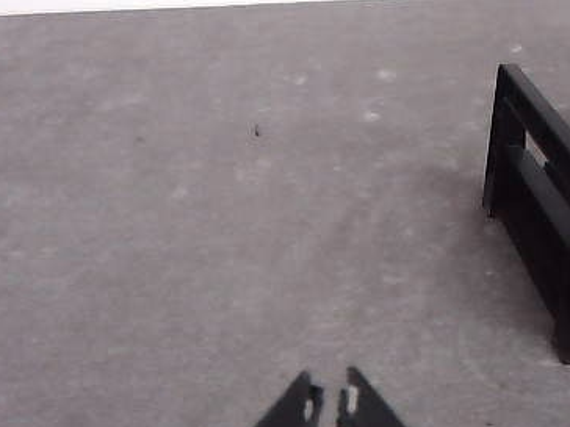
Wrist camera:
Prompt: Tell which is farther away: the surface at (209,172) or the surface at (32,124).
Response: the surface at (32,124)

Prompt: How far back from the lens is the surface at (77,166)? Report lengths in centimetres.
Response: 44 cm

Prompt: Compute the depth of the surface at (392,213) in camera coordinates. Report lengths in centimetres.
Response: 37 cm

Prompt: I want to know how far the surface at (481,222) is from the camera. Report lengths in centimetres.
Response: 36 cm

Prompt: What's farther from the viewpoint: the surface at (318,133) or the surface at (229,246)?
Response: the surface at (318,133)

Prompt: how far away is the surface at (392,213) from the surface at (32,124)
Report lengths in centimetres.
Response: 27 cm

